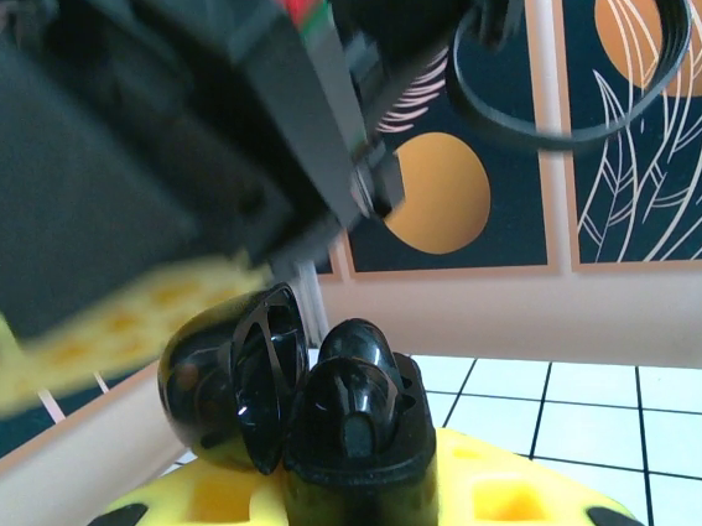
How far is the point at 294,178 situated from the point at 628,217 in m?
0.644

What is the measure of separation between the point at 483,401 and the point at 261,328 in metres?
0.560

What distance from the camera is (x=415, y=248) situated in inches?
30.14

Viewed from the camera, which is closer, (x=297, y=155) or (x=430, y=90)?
(x=297, y=155)

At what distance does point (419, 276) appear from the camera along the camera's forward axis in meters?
0.777

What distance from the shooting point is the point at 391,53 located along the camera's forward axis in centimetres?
9.4

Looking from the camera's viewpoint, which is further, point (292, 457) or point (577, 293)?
point (577, 293)

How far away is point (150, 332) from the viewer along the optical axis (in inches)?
4.04

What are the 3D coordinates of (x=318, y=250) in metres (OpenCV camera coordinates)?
(-0.007, -0.003, 0.110)

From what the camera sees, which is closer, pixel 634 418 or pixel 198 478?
pixel 198 478

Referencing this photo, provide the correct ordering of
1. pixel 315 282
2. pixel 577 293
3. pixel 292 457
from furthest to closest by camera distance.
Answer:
pixel 315 282 > pixel 577 293 > pixel 292 457

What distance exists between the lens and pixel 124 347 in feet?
0.337

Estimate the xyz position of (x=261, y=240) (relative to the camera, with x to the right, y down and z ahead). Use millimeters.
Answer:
(-17, -4, 94)

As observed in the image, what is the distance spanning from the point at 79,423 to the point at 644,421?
598 mm

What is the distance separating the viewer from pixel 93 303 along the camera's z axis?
75 millimetres

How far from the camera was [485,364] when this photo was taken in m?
0.667

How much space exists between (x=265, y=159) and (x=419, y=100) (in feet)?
2.152

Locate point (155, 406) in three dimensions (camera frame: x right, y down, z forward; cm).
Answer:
(-24.4, 17.9, 60.8)

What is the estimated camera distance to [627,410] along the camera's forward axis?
0.518 metres

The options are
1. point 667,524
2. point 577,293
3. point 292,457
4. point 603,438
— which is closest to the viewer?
point 292,457

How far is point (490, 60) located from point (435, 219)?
0.229 m

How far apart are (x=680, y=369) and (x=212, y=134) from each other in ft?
2.157

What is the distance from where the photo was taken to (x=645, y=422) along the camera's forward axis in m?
0.493
